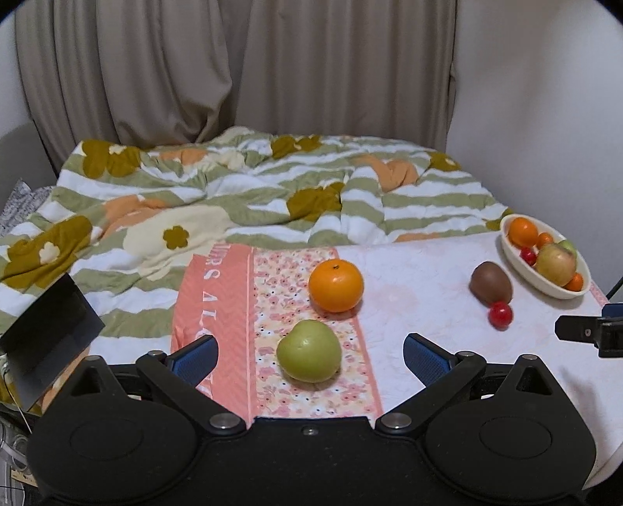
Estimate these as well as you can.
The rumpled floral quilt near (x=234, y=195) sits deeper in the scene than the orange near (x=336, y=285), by 55 centimetres.
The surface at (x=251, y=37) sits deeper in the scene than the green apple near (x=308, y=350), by 70 centimetres.
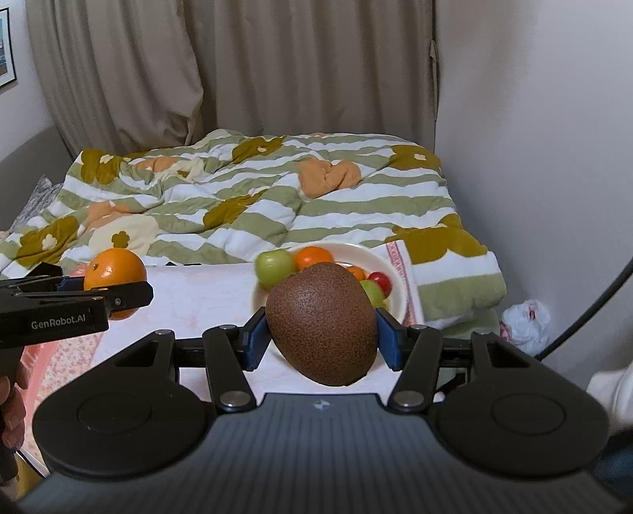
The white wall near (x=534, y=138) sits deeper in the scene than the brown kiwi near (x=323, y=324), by 47 centimetres.
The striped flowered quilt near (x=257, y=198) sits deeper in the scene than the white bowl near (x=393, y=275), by 52 centimetres.
